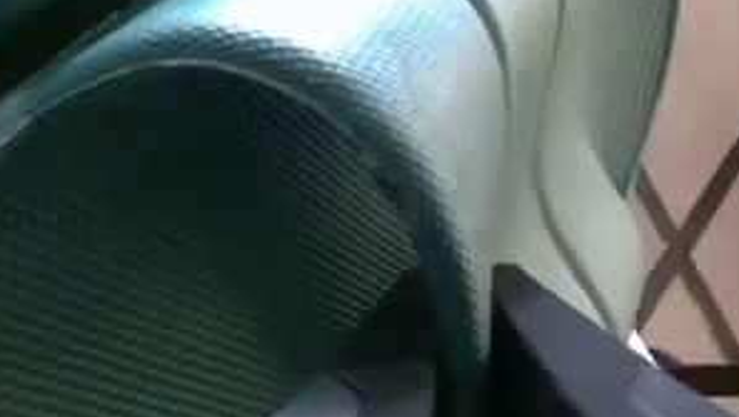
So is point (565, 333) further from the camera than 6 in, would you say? no
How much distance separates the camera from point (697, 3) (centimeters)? 214.1 cm
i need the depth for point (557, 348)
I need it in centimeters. 7.9 cm
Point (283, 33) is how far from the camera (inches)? 3.5 in
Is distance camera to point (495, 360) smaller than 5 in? yes
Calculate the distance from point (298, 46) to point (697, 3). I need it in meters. 2.305 m
